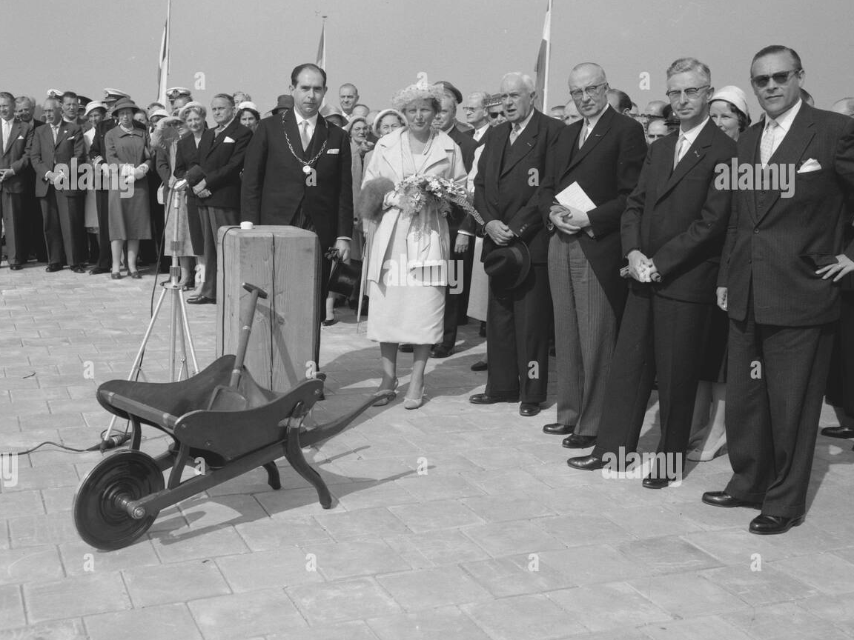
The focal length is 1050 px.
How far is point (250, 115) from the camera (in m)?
12.148
